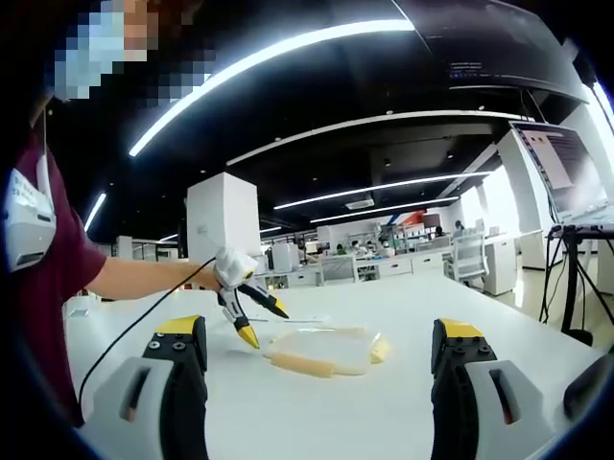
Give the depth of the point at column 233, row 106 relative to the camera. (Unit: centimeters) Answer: 209
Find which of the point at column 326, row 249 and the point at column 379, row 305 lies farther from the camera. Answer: point at column 326, row 249
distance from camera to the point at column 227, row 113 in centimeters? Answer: 218
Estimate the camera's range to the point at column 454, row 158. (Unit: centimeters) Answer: 389
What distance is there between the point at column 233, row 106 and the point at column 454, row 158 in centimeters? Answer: 480
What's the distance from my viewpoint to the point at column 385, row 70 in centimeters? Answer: 175
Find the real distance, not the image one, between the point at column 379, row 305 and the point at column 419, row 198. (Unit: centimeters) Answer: 591
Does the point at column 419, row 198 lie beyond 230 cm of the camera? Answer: yes
